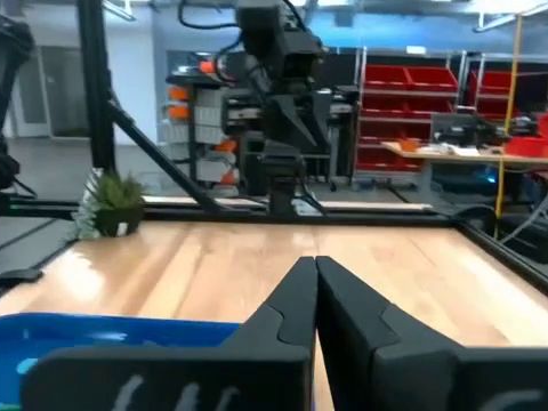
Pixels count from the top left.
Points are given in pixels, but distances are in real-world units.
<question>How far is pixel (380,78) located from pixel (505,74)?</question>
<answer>146.7 cm</answer>
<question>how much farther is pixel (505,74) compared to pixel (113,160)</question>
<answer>361.0 cm</answer>
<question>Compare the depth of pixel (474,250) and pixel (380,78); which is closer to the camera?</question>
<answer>pixel (474,250)</answer>
